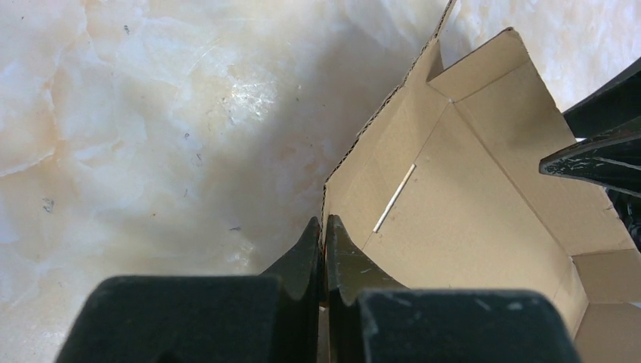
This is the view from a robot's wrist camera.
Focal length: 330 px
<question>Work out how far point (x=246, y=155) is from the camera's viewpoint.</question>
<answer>0.183 m</answer>
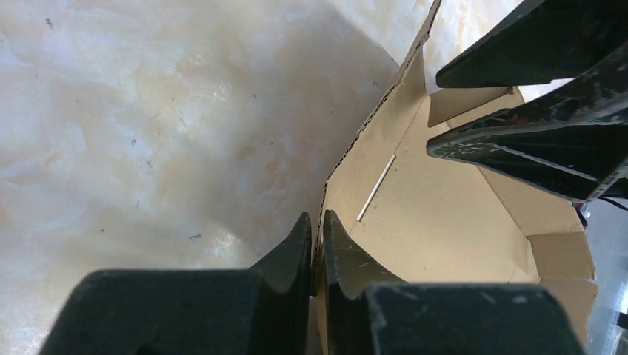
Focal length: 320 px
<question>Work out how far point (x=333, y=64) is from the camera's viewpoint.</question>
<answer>0.208 m</answer>
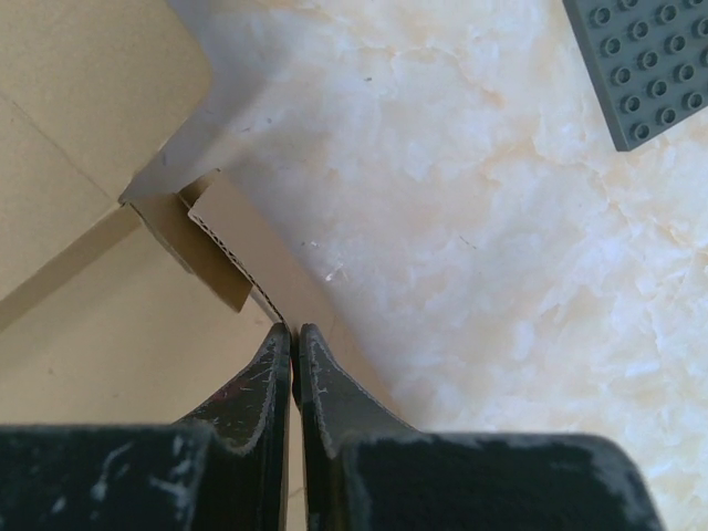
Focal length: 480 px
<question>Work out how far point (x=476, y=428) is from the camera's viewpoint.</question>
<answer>0.311 m</answer>
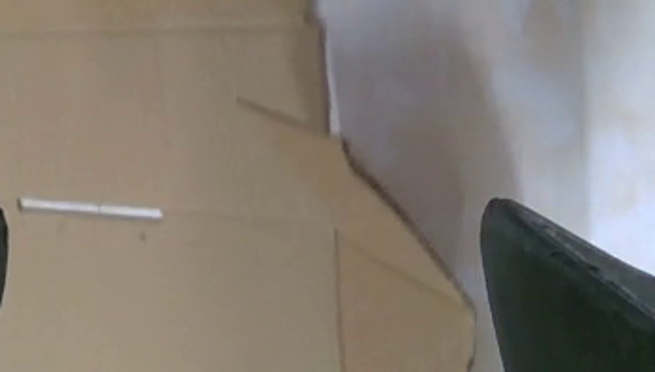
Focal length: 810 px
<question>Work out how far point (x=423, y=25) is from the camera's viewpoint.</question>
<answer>0.219 m</answer>
